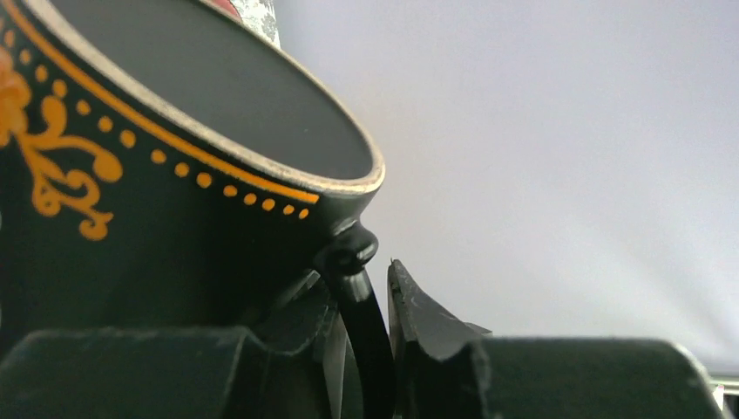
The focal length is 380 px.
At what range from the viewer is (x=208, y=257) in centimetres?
8.6

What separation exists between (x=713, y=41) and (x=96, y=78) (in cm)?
89.9

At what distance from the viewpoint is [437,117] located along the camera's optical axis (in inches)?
31.11

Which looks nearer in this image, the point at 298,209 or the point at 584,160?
the point at 298,209

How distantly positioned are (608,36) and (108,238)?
0.838m

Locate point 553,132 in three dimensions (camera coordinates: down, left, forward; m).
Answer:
(-0.161, -0.362, 0.738)

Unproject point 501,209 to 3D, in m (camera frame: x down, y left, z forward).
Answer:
(-0.008, -0.279, 0.802)

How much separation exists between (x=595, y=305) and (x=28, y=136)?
93.3cm

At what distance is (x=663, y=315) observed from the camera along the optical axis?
2.519 feet

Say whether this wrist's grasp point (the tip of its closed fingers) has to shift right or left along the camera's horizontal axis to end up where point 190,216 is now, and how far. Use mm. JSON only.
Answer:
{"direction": "left", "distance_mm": 36}

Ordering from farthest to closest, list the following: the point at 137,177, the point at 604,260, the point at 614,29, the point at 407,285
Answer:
the point at 604,260
the point at 614,29
the point at 407,285
the point at 137,177

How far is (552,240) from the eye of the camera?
2.592ft

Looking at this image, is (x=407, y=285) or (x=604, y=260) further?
(x=604, y=260)

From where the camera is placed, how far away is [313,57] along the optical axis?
0.826 m

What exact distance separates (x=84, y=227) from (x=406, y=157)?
0.771m

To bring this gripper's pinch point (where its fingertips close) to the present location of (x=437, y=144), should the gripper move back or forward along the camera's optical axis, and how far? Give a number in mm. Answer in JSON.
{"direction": "forward", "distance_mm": 655}

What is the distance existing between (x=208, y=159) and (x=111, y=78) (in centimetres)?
2.2

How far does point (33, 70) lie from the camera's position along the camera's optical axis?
0.070m

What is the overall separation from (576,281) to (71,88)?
896 mm

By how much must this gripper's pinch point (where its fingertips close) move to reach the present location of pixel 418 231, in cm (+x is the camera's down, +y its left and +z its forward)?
(2.3, -11.1, 71.4)

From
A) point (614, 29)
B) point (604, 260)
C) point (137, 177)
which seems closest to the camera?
point (137, 177)

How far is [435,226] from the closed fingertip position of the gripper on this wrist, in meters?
0.716

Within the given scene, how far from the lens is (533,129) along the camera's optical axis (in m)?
0.748

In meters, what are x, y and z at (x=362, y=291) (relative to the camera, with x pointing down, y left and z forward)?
(0.019, 0.002, 0.094)

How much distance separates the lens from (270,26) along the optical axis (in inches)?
31.47

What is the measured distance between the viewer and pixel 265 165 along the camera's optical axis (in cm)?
7.8
